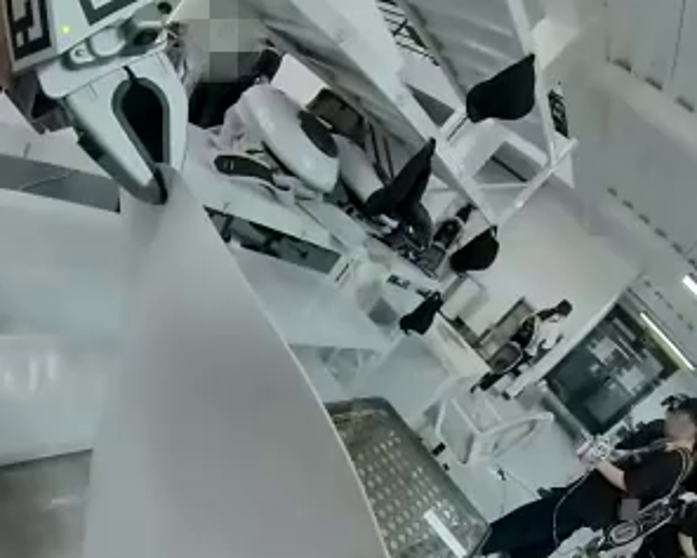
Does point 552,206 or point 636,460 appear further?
point 552,206

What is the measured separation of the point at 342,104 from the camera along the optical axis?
192.1 centimetres

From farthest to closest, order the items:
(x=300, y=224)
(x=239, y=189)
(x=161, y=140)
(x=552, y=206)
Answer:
1. (x=552, y=206)
2. (x=300, y=224)
3. (x=239, y=189)
4. (x=161, y=140)

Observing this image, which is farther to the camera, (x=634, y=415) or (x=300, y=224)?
(x=634, y=415)

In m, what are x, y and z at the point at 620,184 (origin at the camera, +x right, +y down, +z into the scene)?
(2.823, -1.203, 3.306)

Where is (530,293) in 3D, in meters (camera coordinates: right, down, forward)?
(2.649, 0.098, 4.875)

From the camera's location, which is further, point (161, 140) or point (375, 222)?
point (375, 222)

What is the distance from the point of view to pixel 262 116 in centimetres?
108.3

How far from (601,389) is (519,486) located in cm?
294.0

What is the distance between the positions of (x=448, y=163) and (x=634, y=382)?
17.426 ft

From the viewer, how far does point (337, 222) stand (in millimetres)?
1108

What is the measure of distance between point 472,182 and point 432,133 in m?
0.364

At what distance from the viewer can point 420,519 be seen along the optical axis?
0.782m

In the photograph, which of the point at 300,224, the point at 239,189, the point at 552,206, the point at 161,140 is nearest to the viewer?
the point at 161,140

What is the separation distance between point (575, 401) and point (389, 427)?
5145 millimetres

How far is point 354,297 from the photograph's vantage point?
2.177 m

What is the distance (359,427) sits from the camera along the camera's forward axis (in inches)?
39.42

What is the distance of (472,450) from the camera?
1.720 m

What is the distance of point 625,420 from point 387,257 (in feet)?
17.919

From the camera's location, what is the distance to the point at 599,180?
351.5 cm

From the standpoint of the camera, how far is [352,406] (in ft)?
3.554

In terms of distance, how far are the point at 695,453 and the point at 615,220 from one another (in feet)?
11.749

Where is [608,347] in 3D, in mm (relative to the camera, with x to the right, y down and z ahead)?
(3930, 818, 4505)
